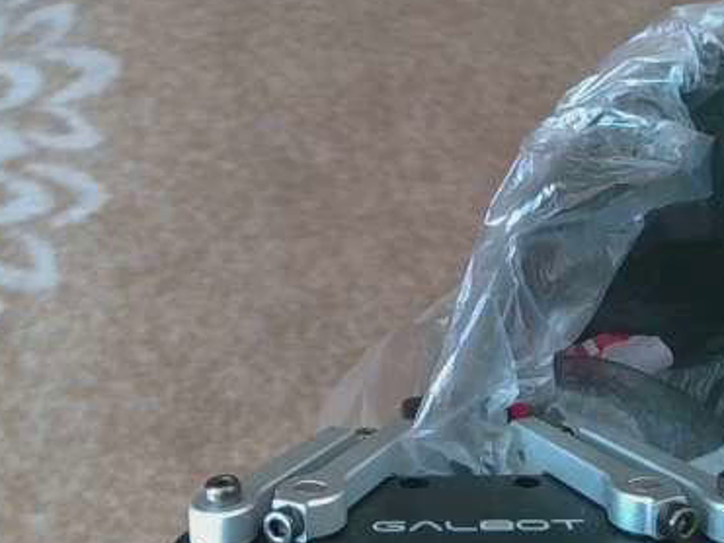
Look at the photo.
The point at column 209, row 303 or the point at column 469, row 49, farther from camera? The point at column 469, row 49.
The point at column 408, row 102 or the point at column 182, row 362, farther from camera? The point at column 408, row 102.
Can you tell how far the point at column 414, row 151 is from the camera? Roughly is fine. 54 centimeters.
How far does the point at column 270, row 321 sit from the point at column 209, row 303? Roughly is fine. 4 centimeters.
Checking: how far is the point at column 270, row 321 from my camera right now? Roughly is fine. 49 centimeters.
How far back from the lens is the point at column 114, row 208? Roughly is fine. 51 centimeters.
